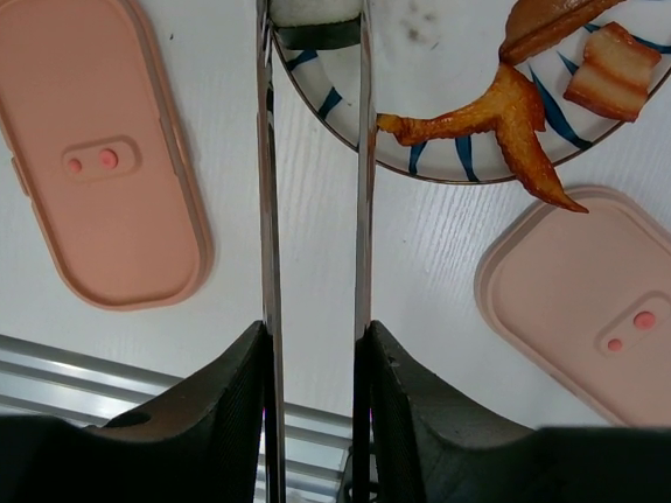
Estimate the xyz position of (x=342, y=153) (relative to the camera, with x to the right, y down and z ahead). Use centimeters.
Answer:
(0.4, -5.4, 25.4)

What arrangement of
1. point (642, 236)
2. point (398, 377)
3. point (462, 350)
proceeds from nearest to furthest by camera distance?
point (398, 377) → point (642, 236) → point (462, 350)

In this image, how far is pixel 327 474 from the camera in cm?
32.6

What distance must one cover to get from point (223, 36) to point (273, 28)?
47 mm

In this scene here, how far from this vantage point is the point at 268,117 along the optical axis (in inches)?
9.82

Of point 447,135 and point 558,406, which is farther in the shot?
point 558,406

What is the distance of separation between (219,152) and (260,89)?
0.139ft

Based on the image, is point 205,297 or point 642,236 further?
point 205,297

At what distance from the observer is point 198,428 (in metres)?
0.06

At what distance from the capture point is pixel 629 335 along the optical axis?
271 mm

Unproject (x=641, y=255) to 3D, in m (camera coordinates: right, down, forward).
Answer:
(0.170, 0.002, 0.254)

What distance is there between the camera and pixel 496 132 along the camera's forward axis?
0.736 ft

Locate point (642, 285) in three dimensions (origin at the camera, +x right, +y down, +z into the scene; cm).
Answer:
(17.4, 1.9, 26.0)

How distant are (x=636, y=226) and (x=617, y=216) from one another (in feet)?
0.04

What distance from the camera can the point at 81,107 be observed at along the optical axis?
0.25 meters

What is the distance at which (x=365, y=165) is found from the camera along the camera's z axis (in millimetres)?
243

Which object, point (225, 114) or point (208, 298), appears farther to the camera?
point (208, 298)

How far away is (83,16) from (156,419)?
24.5 cm

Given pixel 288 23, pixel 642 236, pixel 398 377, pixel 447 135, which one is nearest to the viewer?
pixel 398 377

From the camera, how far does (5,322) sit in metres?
0.31

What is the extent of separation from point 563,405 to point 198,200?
0.26 metres

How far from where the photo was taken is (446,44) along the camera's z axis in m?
0.20
